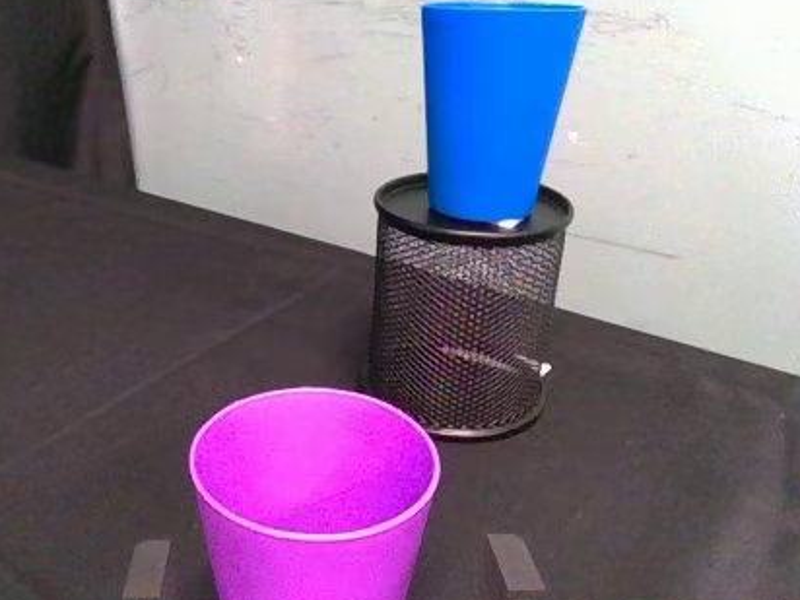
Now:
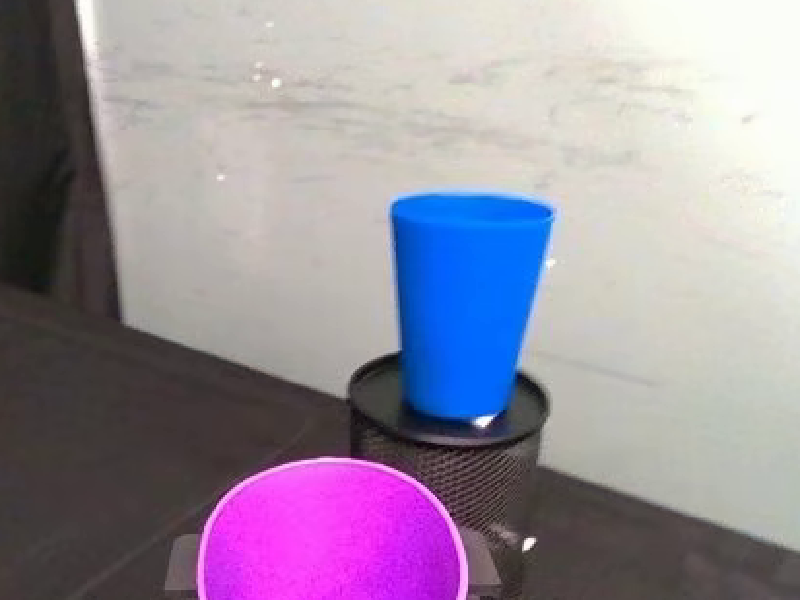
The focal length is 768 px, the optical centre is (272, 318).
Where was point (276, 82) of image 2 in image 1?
out of view
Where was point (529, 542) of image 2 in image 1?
[546, 368]
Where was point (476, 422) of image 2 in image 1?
[501, 224]
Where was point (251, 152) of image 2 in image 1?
[271, 31]
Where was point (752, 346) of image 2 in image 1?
[773, 214]
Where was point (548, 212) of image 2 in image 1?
[582, 11]
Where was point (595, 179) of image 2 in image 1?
[622, 45]
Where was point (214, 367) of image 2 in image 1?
[237, 227]
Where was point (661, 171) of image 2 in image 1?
[691, 34]
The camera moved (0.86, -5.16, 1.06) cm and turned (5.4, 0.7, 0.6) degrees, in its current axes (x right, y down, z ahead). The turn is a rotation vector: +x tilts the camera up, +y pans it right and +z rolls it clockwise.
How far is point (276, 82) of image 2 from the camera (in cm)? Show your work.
In image 1: out of view, so can't triangulate
Estimated depth: about 83.1 cm
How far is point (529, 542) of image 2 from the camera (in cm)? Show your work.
In image 1: (546, 368)
Lens distortion: small
With the camera's turn undone = (546, 368) rotated by (-5.4, -0.7, -0.6) degrees = (539, 438)
Parallax in y = 438 - 542 = -104 px
Pixels from centre = 438 - 318 = 120 px
Depth = (focal length * move down - pixels from centre * move ahead) / parallax = (768 * (-5.16) - 120 * 1.06) / (-104) = (-3962.88 - 127.2) / (-104) = -4090.08 / (-104) = 39.3 cm
